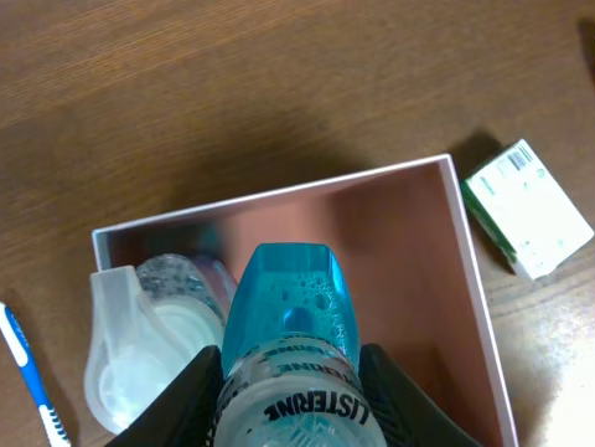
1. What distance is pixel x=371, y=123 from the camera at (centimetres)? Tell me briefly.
30.7 cm or so.
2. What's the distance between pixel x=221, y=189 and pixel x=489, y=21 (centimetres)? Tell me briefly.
Somewhere around 24.6 cm.
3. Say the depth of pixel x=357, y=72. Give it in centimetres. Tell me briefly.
30.8 cm.
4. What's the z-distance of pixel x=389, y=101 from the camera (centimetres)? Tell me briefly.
Maybe 30.8 cm.
